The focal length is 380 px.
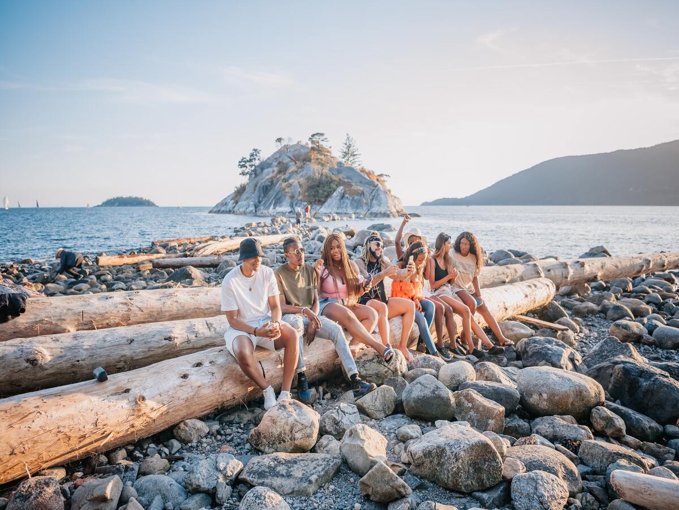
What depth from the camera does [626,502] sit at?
288cm

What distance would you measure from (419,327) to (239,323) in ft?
9.70

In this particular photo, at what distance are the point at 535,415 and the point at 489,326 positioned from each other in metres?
2.54

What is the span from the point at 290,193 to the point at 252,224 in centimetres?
3923

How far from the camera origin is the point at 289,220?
44562mm

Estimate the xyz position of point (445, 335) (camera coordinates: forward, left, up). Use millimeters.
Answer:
(6723, -1877, -1434)

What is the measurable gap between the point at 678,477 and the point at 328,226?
34882 mm

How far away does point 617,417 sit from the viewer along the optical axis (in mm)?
4008

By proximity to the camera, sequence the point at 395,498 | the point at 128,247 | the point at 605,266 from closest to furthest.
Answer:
1. the point at 395,498
2. the point at 605,266
3. the point at 128,247

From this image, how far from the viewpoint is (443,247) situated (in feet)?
22.2

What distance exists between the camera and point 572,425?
3926mm

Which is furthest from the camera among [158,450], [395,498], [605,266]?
[605,266]

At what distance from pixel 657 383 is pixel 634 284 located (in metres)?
10.3

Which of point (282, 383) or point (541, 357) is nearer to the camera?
point (282, 383)

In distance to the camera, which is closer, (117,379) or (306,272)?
(117,379)

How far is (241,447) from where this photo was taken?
3.76 m

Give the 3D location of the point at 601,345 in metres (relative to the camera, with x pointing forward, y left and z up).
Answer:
(5.93, -4.11, -1.42)

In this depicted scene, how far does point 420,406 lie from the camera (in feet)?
13.3

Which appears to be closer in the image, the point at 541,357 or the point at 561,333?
the point at 541,357

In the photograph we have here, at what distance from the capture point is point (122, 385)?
11.9 ft

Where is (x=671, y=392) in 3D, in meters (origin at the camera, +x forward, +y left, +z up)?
(4.38, -3.85, -1.59)

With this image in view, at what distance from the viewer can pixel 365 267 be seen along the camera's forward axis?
20.0 ft

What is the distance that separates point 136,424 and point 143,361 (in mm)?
1272
